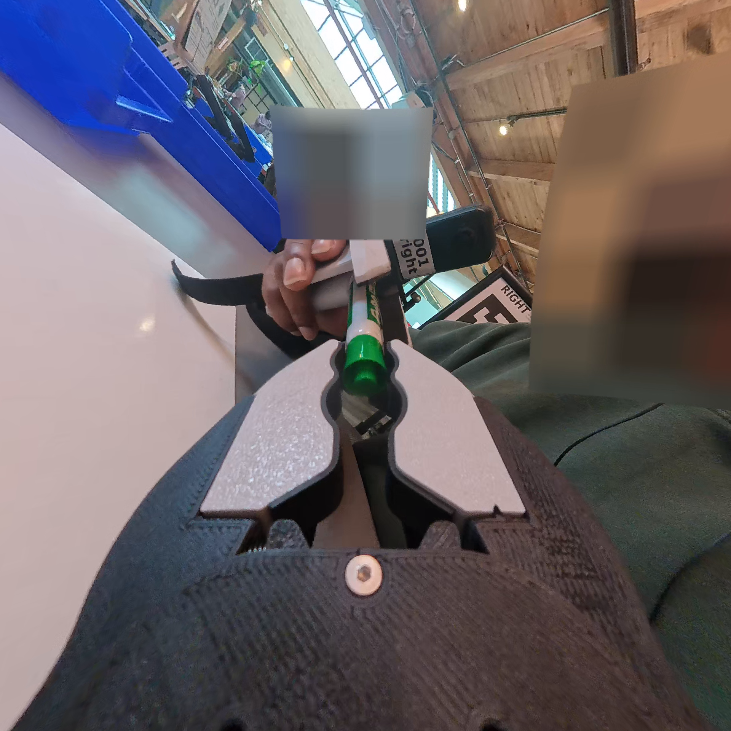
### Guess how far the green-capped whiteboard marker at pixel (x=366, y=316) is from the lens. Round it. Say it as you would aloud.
Fifteen centimetres

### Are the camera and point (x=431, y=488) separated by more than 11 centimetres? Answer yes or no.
No

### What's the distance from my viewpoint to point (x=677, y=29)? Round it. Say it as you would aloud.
Two hundred two centimetres

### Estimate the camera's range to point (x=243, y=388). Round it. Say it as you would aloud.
Twenty-four centimetres

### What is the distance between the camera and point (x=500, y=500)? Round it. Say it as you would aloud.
Seven centimetres

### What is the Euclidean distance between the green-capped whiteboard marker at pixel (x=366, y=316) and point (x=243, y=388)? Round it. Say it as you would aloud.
Fourteen centimetres

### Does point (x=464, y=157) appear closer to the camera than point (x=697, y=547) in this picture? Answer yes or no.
No

